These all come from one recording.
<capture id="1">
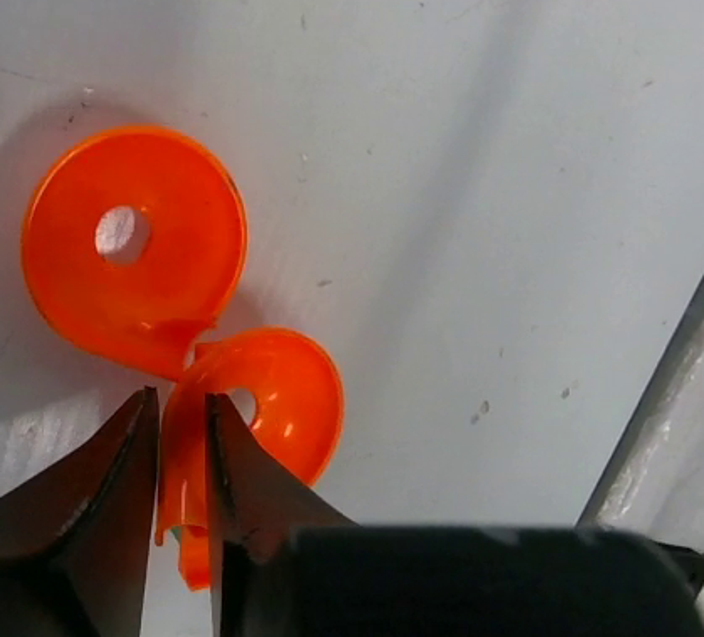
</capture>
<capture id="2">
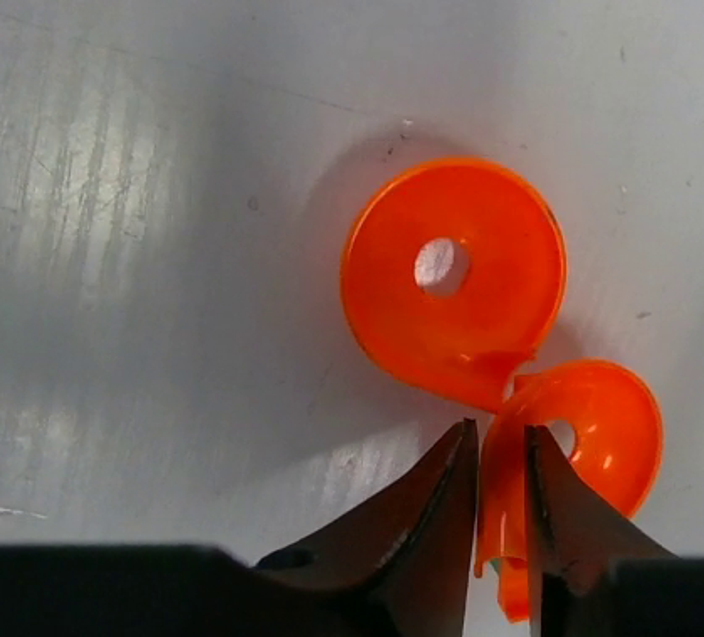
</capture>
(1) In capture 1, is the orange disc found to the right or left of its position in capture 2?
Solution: left
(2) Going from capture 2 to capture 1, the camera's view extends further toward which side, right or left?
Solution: right
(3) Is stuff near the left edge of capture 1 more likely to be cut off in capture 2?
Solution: no
